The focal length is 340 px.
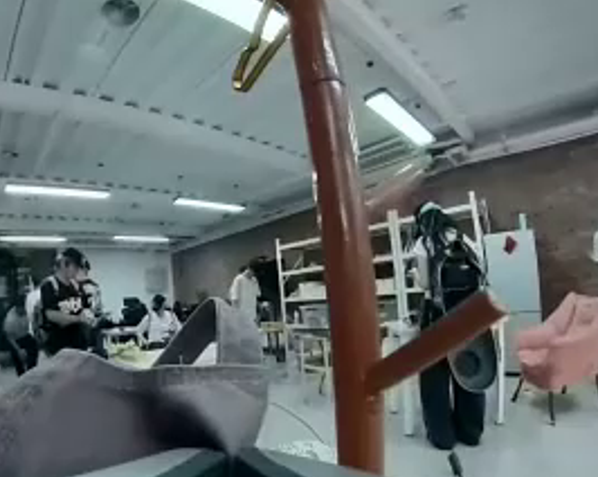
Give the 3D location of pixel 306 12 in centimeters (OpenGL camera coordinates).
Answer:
(1.1, 17.3, -24.2)

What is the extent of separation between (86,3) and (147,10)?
15.30 inches

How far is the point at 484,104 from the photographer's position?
11.685 feet

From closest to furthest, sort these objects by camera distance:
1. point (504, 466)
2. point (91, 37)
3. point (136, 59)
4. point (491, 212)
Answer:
point (504, 466), point (91, 37), point (136, 59), point (491, 212)

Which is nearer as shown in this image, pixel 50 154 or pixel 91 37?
pixel 91 37

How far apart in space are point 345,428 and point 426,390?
2.213 meters

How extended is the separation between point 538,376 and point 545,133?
2.749 meters

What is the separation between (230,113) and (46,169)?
2.561 metres

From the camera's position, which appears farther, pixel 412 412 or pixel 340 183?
pixel 412 412

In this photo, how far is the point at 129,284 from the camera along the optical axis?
540.8 centimetres

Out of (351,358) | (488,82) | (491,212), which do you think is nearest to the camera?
(351,358)

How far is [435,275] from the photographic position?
2.053 meters

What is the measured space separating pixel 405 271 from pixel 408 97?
2069 mm

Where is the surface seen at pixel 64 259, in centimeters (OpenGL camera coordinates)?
(-207.6, -14.9, -256.9)

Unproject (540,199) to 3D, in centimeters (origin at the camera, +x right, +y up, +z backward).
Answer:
(284.7, 51.2, -370.5)

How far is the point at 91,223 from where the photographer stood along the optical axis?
4978mm

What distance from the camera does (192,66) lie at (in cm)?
258.6

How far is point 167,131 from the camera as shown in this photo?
3.201 meters

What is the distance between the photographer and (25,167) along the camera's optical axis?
3486 mm

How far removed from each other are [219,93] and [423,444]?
3321mm

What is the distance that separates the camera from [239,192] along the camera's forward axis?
5.386 m

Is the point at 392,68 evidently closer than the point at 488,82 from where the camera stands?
Yes

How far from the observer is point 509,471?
1.542 meters
